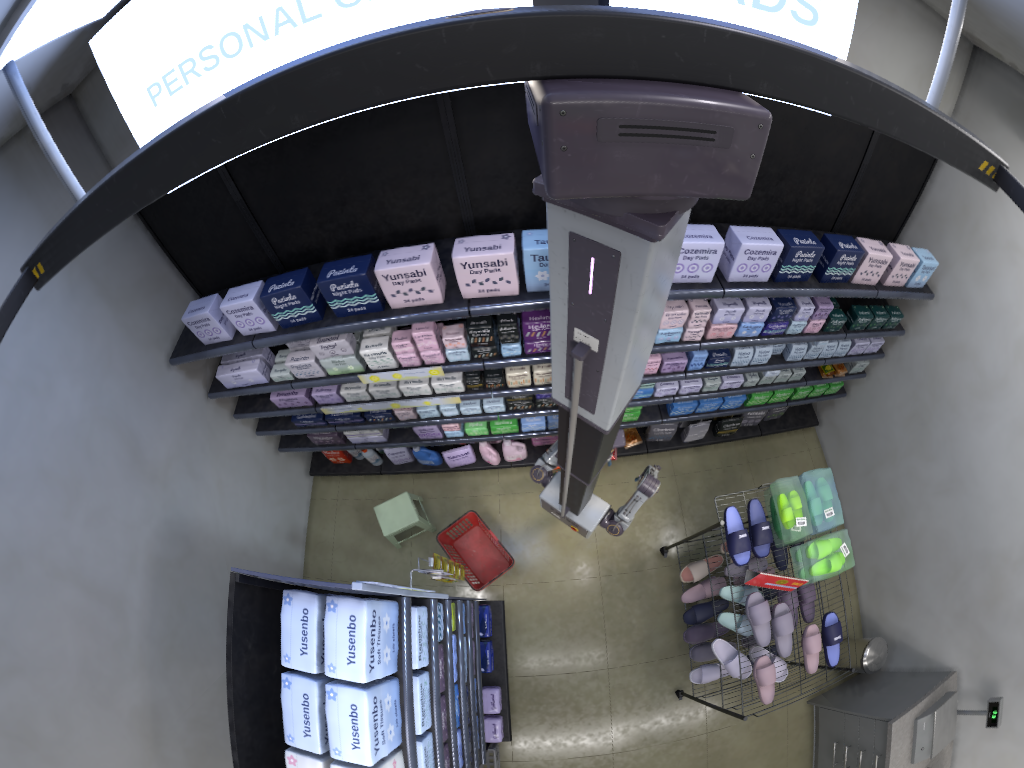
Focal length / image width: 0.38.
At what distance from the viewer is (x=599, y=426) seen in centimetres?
81.1

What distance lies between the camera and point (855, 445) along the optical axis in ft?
6.427

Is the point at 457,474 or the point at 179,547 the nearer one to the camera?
the point at 179,547

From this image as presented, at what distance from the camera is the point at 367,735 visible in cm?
52.5

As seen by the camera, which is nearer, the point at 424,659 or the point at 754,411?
the point at 424,659

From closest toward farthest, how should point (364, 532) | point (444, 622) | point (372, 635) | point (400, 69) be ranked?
point (400, 69) → point (372, 635) → point (444, 622) → point (364, 532)

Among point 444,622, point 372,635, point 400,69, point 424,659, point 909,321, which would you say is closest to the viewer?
point 400,69

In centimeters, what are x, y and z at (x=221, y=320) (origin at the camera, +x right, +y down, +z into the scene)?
(-119.7, -26.2, 127.7)

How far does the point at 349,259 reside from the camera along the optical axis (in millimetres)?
1208

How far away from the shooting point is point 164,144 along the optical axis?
9.77 inches

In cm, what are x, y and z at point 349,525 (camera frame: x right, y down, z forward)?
(-114.6, 99.8, 245.6)

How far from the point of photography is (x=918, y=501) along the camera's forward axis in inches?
51.67

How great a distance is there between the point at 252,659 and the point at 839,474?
3.426m

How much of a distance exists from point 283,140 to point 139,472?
4.963 ft

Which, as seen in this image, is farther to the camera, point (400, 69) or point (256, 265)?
point (256, 265)

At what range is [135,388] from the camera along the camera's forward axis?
1.154 m

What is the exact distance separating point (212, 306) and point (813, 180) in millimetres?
2611

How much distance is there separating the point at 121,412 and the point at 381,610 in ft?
4.797

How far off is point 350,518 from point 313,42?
2682 mm

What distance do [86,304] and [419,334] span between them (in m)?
1.492

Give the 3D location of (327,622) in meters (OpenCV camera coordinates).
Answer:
(-0.397, 0.514, 0.663)

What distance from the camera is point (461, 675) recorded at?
1.230 m

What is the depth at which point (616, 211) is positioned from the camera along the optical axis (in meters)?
0.376
